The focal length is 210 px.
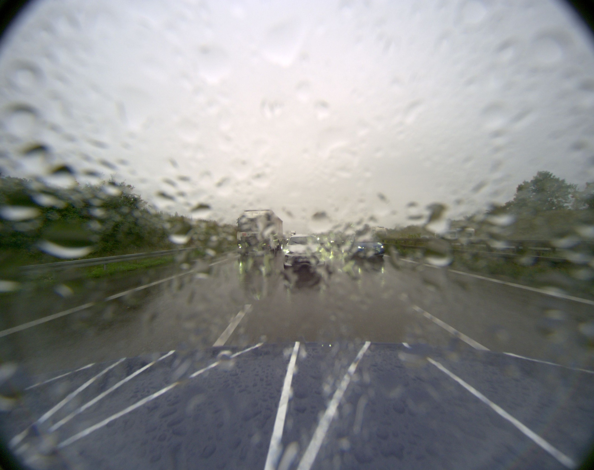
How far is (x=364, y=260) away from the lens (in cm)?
1297

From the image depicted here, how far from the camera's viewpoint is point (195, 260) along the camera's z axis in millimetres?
17110

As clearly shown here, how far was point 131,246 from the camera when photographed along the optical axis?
1587 cm

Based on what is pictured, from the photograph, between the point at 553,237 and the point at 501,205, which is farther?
the point at 501,205

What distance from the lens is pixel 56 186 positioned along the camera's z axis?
13115mm

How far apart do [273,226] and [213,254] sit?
6609 mm

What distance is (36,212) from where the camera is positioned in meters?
10.2

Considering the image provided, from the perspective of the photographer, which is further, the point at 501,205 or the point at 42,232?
the point at 501,205

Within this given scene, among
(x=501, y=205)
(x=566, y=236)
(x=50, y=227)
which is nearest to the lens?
(x=50, y=227)

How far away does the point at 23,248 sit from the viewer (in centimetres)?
975

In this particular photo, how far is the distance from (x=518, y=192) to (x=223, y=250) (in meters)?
66.3

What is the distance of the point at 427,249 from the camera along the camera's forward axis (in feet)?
38.3

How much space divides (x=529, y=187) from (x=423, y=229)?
22428mm

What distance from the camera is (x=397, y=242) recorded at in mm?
16252

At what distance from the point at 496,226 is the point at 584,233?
13.0m

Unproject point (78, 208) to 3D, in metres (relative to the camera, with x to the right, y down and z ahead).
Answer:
(-13.38, -1.73, 12.67)

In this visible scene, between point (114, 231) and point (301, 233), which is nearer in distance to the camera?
point (114, 231)

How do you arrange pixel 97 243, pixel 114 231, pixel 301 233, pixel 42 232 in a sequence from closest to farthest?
pixel 42 232
pixel 97 243
pixel 114 231
pixel 301 233

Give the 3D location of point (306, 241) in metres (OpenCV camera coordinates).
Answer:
(0.46, 0.23, 11.34)

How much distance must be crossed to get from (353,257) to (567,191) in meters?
61.0

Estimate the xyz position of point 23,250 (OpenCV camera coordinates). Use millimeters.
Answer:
(-12804, 620, 9730)

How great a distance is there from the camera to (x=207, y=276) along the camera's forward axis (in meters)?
8.91

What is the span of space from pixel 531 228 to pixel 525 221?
4.45 metres
